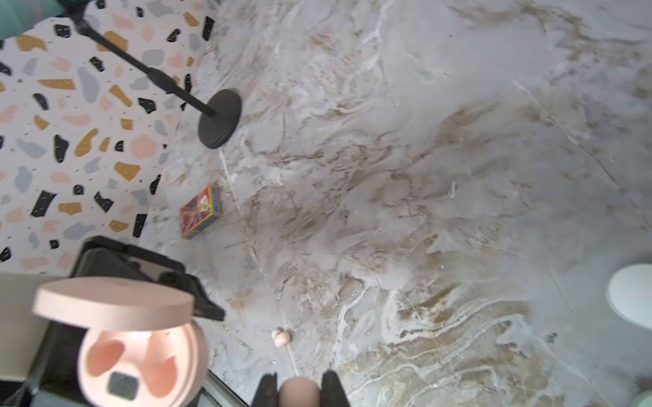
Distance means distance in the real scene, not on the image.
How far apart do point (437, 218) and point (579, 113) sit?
147 millimetres

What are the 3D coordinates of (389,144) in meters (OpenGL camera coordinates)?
(0.076, 0.067, -0.391)

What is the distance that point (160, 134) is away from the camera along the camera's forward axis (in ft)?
2.41

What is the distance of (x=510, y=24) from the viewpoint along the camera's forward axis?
1.168 ft

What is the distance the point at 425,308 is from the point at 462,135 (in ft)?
0.57

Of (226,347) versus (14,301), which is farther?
(226,347)

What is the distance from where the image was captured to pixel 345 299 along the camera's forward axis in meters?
0.36

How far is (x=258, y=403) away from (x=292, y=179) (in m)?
0.39

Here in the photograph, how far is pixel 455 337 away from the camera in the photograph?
296 mm

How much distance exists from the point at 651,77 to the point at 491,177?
5.24 inches

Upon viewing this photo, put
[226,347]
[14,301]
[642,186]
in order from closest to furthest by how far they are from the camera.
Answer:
[14,301], [642,186], [226,347]

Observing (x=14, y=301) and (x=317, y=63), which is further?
(x=317, y=63)

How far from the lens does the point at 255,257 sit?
1.495 feet

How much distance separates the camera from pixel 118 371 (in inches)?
4.76

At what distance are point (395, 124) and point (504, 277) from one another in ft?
0.66

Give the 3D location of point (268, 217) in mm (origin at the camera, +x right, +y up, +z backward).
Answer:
(-91, -22, -466)

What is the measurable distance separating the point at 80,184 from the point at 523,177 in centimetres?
77.3

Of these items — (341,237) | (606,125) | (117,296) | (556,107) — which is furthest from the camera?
(341,237)

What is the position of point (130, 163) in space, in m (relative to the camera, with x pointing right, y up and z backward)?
(-0.460, 0.088, -0.689)

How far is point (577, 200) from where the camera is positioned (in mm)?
281

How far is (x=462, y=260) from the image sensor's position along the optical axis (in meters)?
0.31

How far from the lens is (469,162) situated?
336 mm

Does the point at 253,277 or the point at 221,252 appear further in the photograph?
the point at 221,252
